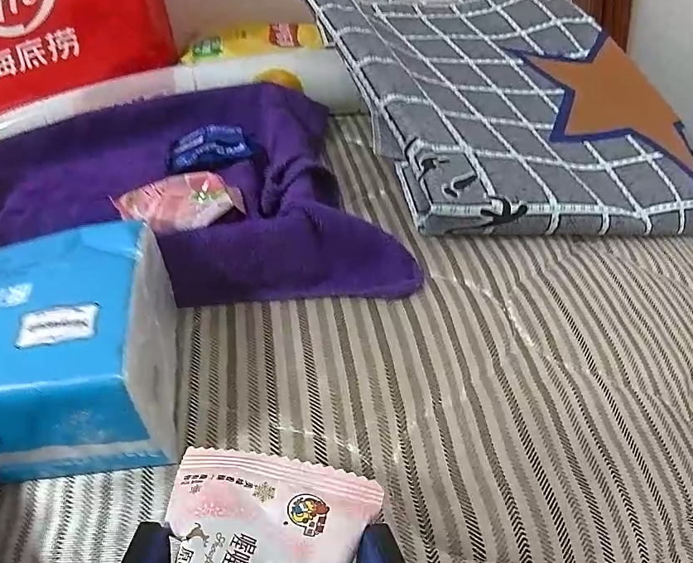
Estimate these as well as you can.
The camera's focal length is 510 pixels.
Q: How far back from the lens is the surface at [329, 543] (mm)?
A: It's about 102 mm away.
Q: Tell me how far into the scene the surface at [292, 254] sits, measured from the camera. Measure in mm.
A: About 220 mm from the camera.
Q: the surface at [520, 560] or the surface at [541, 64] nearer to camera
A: The surface at [520, 560], it seems.
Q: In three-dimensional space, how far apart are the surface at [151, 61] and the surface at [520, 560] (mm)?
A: 436 mm
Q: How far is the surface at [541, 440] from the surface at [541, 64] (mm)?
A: roughly 330 mm
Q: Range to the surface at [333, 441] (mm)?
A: The camera is 177 mm from the surface at [333, 441].
